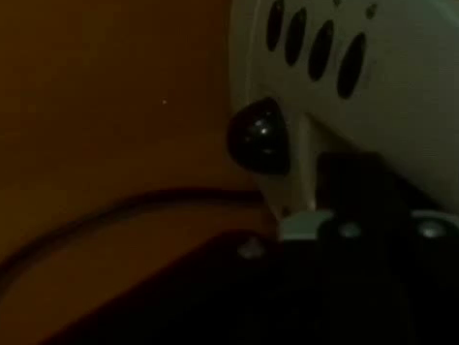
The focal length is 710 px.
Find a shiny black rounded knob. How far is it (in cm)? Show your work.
Pixel: (260, 136)
Endpoints: (246, 107), (269, 174)
Size in the image = √((269 - 246)² + (174 - 107)²) = 71 px
True size ≈ 2.2 cm
Depth = focal length × true size / size in the image = 710 × 2.2 / 71 = 22.0 cm
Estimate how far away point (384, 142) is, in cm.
16.8
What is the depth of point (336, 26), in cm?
18.6
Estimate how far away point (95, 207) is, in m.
0.290
